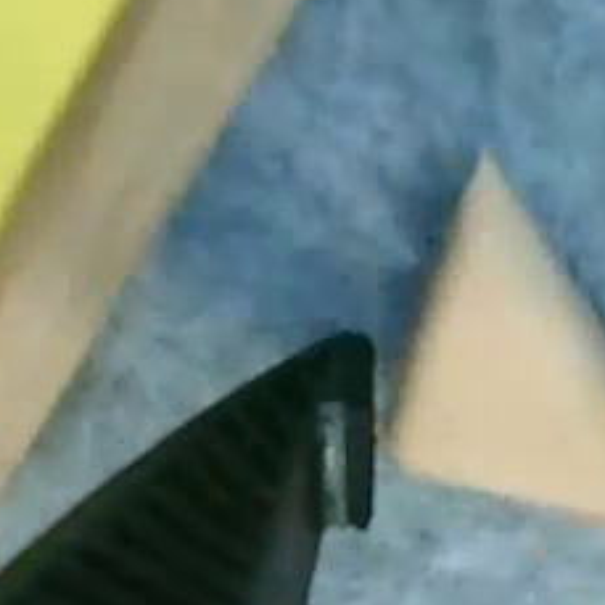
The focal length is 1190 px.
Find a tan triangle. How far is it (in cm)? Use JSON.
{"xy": [521, 373], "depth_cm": 10.6}
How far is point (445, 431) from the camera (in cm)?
11.0
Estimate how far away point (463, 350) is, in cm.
10.6
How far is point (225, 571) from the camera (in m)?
0.092
